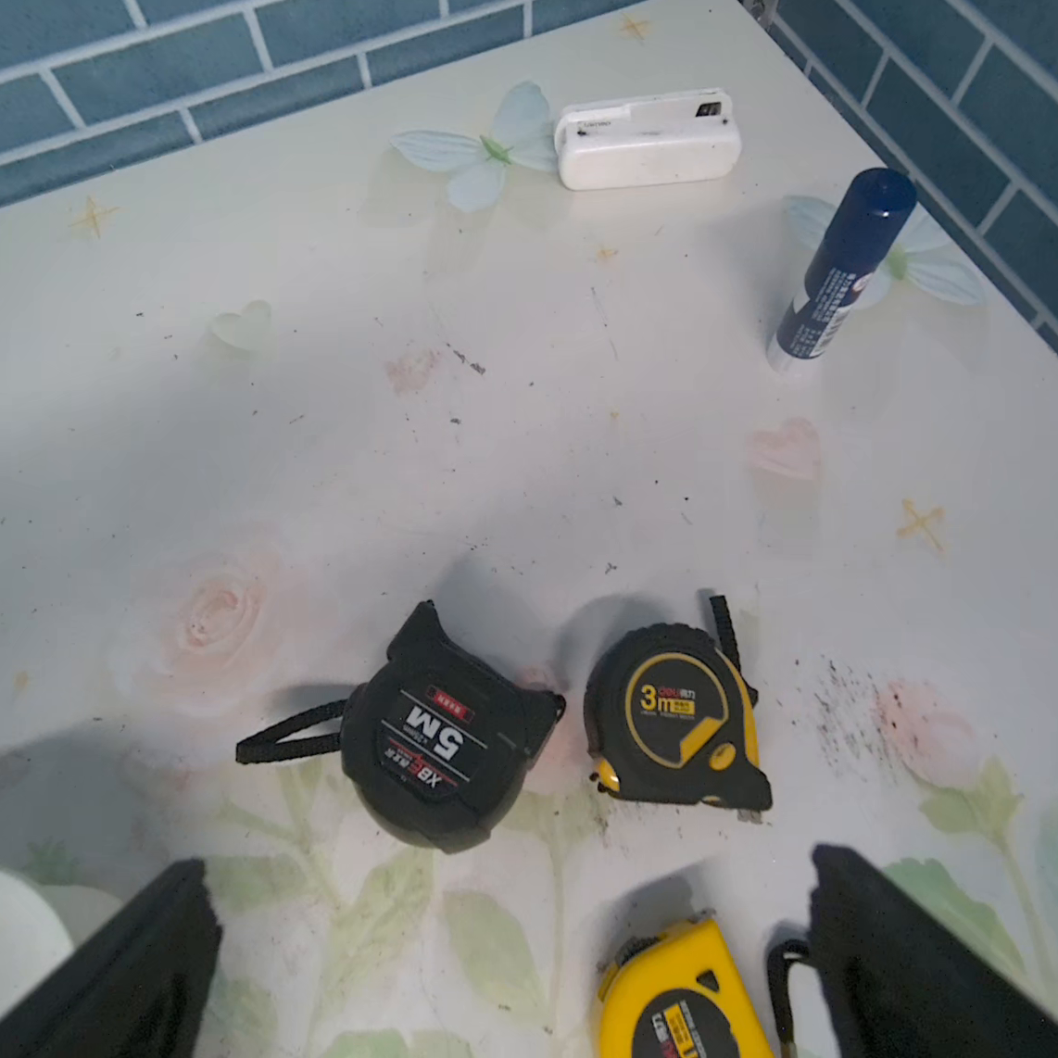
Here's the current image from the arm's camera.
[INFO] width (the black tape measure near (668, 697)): 6.3 centimeters.
